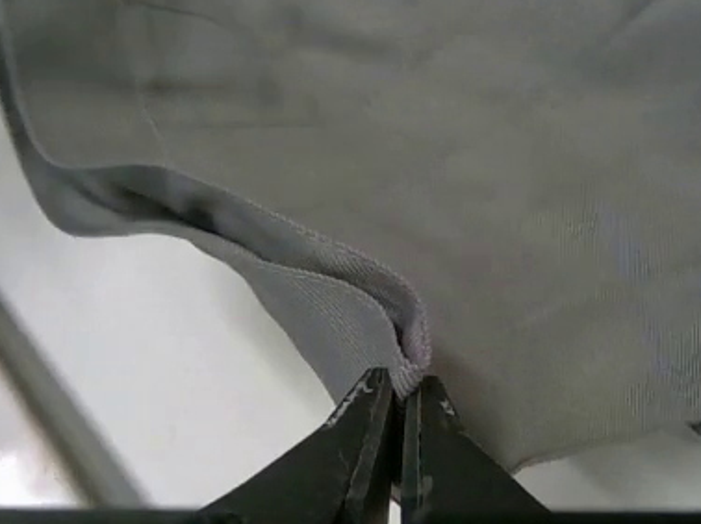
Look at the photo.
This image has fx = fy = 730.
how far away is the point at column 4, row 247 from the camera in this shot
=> Roughly 48.7 cm.
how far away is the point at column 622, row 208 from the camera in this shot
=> Roughly 24.9 cm.
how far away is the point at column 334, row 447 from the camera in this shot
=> Roughly 10.1 cm.
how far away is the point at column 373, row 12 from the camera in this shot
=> Roughly 32.2 cm.
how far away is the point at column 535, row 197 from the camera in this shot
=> Roughly 26.3 cm.
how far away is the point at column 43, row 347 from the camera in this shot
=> Roughly 45.4 cm.
